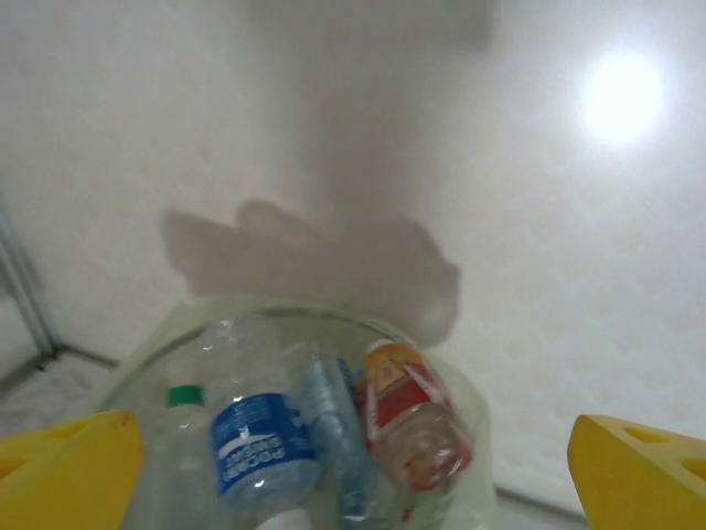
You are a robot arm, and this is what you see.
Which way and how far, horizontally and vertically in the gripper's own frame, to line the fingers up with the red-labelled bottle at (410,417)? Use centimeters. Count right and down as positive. 3.1, 10.8
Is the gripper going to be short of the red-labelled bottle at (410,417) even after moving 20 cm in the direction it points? no
